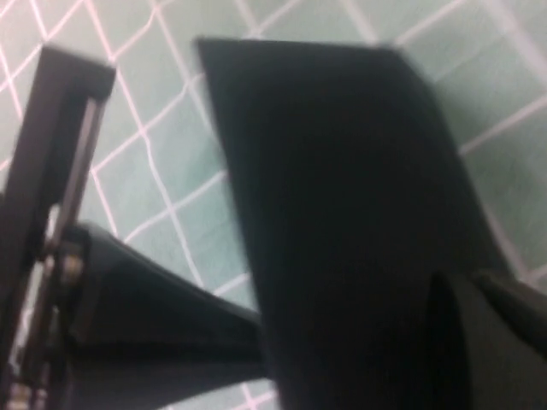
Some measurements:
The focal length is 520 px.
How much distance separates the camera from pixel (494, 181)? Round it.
19 cm
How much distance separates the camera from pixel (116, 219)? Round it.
29 cm
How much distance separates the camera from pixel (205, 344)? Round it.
15 cm
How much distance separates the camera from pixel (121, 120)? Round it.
29 cm
